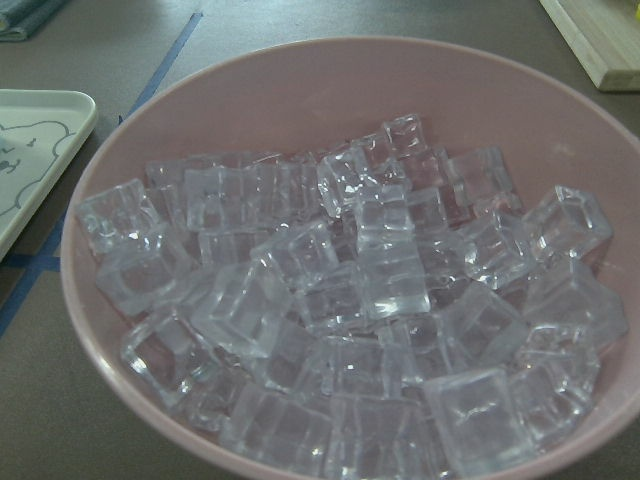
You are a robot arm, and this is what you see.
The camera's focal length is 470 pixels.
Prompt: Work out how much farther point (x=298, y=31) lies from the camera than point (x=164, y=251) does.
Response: 27.3 cm

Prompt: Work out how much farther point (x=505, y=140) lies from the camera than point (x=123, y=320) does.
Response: 5.8 cm

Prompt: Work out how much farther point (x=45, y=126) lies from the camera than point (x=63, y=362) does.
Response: 12.3 cm

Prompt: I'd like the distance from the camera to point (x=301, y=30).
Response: 44.1 cm

